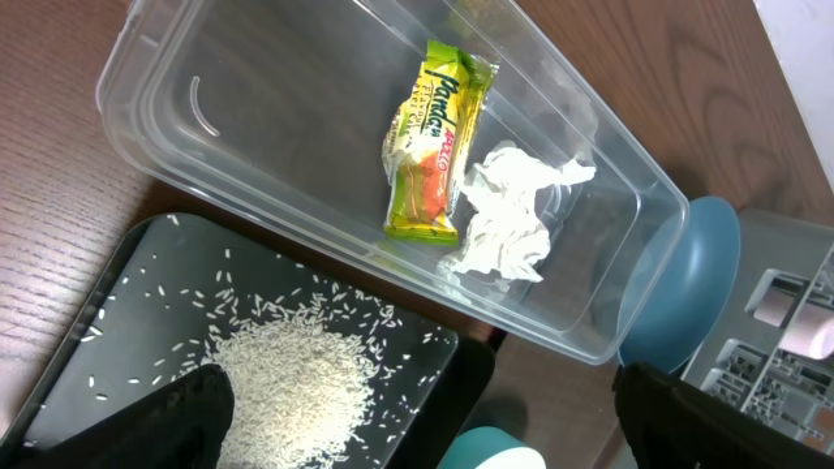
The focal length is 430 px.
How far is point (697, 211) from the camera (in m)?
0.44
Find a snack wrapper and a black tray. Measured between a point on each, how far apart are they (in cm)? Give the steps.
Snack wrapper: pixel (430, 137), depth ≈ 24.9 cm
Black tray: pixel (170, 254), depth ≈ 23.7 cm
Gap in the image plane ≈ 16.2 cm
Depth gap = 24.9 - 23.7 = 1.2 cm
Distance = √(gap in the image plane² + depth gap²) = √(16.2² + 1.2²) = 16.2 cm
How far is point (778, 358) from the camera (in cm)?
53.6
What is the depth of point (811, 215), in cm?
66.2
